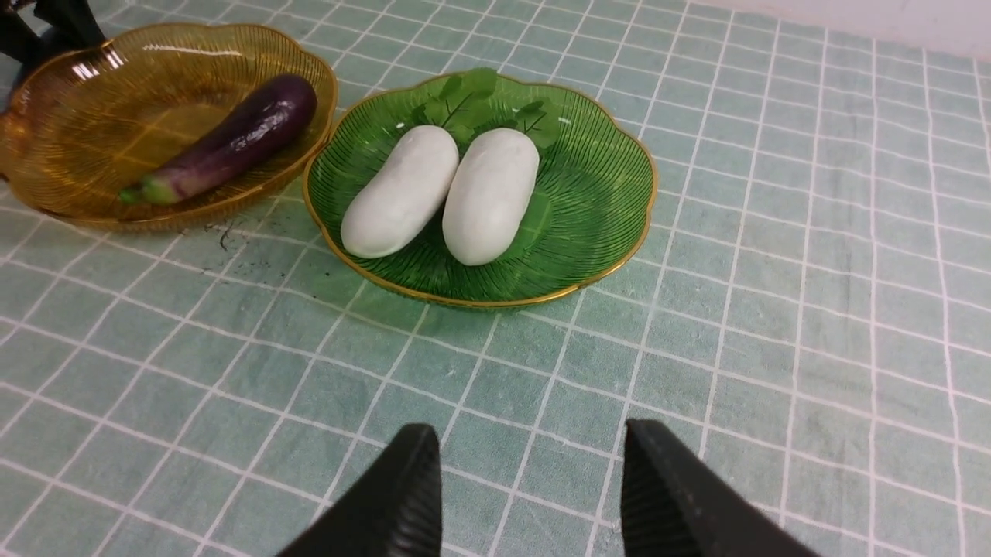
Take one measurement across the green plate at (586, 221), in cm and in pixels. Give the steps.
Actual size ~ 24.7 cm
Edge pixels: (322, 150), (646, 232)
Size in pixels = sqrt((646 - 322)**2 + (232 - 150)**2) = 334 px
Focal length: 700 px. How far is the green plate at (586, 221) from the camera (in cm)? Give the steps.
Distance from the camera = focal length * actual size / size in pixels = 700 * 24.7 / 334 = 51.8 cm
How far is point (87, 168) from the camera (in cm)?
55.1
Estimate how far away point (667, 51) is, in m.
0.705
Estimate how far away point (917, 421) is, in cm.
43.4
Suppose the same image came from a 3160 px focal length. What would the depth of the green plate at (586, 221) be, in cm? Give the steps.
Distance from the camera = focal length * actual size / size in pixels = 3160 * 24.7 / 334 = 233.7 cm
